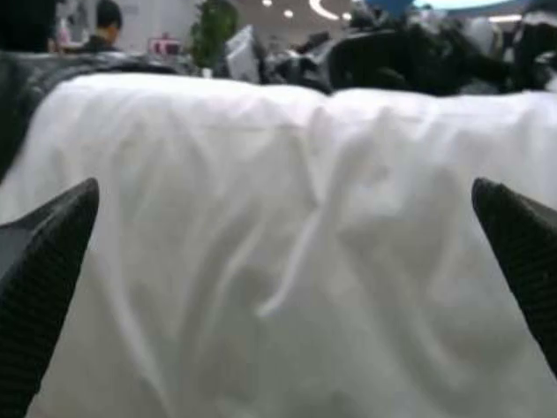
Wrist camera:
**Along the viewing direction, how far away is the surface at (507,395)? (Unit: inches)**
12.5 inches

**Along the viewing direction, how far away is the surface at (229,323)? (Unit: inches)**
13.4 inches

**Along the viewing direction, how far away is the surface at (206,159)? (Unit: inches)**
14.3 inches

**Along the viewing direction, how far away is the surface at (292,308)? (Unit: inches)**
13.2 inches

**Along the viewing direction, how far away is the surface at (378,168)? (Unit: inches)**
13.6 inches

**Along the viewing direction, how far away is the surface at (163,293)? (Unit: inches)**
14.1 inches

